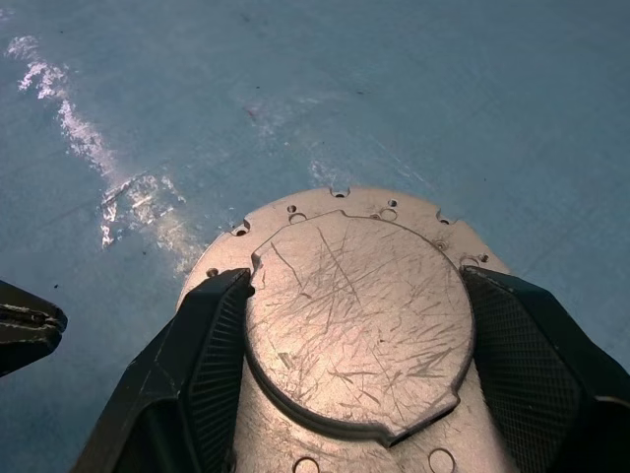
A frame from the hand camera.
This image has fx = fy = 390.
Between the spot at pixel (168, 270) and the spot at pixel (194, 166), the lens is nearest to the spot at pixel (168, 270).
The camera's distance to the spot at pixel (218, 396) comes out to 74 millimeters.
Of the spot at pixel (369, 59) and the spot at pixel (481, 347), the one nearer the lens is the spot at pixel (481, 347).
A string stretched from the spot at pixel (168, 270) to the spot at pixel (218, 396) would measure 93 millimeters.
